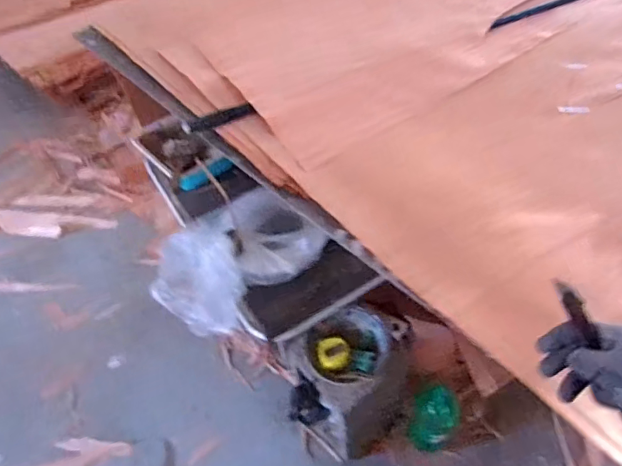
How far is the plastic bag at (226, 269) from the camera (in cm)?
81.1
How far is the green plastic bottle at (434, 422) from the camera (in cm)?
116.9
